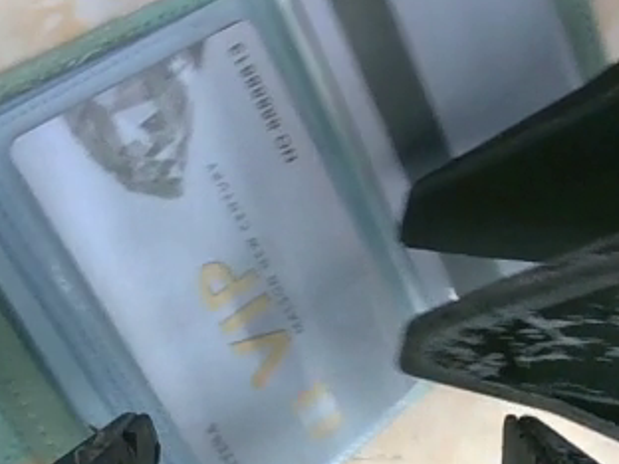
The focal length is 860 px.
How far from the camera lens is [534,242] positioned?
0.173 metres

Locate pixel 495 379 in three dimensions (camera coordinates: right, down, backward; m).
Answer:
(0.031, 0.025, -0.143)

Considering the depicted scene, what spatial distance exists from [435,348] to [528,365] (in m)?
0.016

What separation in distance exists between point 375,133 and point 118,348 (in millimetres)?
70

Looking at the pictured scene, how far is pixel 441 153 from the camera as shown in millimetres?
192

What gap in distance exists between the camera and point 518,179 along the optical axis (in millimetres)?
165

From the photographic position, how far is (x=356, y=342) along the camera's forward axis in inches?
7.09

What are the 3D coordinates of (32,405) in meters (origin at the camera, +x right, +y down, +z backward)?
(-0.052, 0.033, -0.161)

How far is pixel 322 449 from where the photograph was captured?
17.5 cm

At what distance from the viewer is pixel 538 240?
173mm

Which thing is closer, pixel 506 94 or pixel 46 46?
pixel 46 46

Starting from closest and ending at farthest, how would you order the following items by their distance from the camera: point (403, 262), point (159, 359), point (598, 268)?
point (598, 268)
point (159, 359)
point (403, 262)

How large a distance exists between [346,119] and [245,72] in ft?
0.078

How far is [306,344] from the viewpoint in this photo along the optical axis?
0.571 ft

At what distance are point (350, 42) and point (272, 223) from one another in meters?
0.041

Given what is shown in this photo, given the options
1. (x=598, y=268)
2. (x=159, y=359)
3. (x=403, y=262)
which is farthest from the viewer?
(x=403, y=262)

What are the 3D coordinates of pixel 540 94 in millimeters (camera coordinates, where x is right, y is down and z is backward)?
(53, -31, -200)

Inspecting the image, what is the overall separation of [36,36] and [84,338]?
5.6 cm

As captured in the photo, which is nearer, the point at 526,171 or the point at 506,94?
the point at 526,171

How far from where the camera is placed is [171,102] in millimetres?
161

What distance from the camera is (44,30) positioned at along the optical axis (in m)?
0.164

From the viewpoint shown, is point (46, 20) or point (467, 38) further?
point (467, 38)
